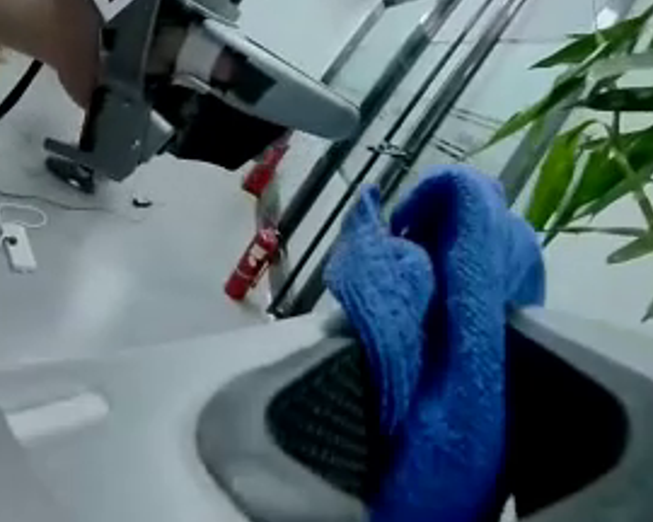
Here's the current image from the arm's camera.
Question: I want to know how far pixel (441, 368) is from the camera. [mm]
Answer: The distance between the lens and pixel (441, 368) is 92 millimetres.

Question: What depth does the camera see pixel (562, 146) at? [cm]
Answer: Pixel (562, 146) sits 32.4 centimetres from the camera.

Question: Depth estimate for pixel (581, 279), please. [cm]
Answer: The depth of pixel (581, 279) is 69.7 centimetres.

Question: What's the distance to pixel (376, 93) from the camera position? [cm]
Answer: Pixel (376, 93) has a depth from the camera of 236.8 centimetres.

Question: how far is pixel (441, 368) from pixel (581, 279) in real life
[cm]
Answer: Taking depth into account, pixel (581, 279) and pixel (441, 368) are 79.5 centimetres apart.

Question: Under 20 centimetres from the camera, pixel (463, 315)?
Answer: Yes

